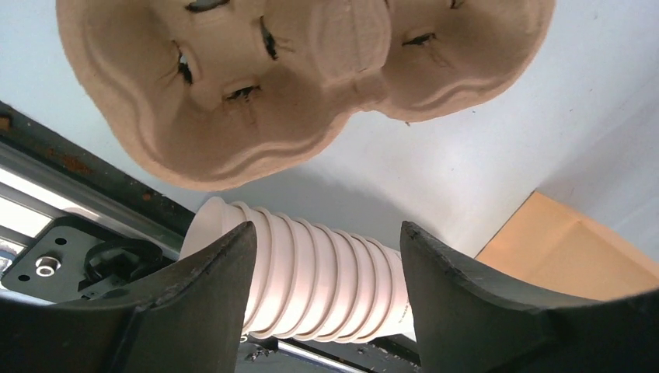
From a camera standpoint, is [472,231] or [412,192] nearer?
[412,192]

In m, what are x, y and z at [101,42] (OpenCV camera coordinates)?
(-0.084, -0.053, 0.121)

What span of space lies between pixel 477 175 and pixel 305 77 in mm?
226

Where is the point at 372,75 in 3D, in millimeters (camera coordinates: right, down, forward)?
(21, -56, 166)

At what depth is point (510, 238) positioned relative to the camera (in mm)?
374

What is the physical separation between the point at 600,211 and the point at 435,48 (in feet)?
1.332

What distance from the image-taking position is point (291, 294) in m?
0.216

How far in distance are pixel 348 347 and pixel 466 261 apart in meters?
0.383

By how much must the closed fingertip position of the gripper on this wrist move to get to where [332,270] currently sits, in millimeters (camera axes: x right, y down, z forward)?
(3, 40, 86)

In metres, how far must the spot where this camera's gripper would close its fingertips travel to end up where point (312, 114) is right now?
0.059

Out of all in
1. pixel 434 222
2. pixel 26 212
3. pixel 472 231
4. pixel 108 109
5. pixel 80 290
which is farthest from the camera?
pixel 472 231

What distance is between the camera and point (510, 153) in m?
0.322

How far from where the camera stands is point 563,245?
0.323 meters

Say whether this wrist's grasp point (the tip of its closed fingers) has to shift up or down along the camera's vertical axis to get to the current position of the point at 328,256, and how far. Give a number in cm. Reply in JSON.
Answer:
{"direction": "down", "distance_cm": 3.1}

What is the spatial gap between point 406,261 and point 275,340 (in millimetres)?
285

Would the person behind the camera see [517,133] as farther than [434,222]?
No

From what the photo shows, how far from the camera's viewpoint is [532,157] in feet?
1.103

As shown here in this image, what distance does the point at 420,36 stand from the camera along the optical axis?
0.636ft

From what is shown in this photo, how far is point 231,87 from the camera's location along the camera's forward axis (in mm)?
177

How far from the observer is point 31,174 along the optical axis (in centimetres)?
20.4

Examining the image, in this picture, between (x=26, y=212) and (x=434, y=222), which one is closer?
(x=26, y=212)

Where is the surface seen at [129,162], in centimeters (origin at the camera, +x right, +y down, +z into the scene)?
(-13.0, -1.6, 21.4)

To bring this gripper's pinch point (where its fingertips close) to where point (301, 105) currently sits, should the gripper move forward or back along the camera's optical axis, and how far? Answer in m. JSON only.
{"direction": "forward", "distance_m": 0.025}

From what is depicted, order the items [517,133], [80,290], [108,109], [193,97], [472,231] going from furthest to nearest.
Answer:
[472,231] > [517,133] > [80,290] > [193,97] > [108,109]

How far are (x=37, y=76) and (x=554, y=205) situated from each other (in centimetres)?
43.4

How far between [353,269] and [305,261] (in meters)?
0.042

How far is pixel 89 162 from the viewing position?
8.79 inches
